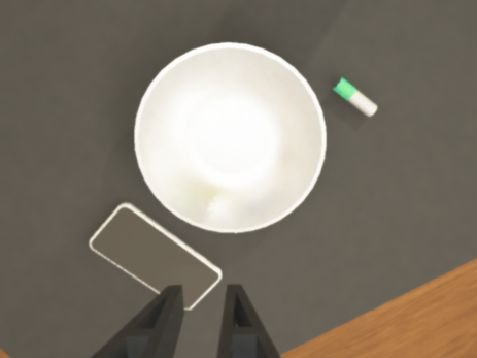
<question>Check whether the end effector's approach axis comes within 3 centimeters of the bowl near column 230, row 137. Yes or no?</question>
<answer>Yes</answer>
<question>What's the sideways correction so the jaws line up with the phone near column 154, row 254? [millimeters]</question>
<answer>Roughly 99 millimeters to the left.</answer>
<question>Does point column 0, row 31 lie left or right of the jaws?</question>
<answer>Left, as far as I can tell.</answer>
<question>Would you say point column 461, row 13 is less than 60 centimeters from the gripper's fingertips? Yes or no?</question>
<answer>Yes</answer>
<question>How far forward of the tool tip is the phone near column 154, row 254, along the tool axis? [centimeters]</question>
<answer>Around 27.1 centimeters forward.</answer>
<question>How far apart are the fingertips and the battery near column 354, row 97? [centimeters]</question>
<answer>About 30.5 centimeters from the battery near column 354, row 97.</answer>
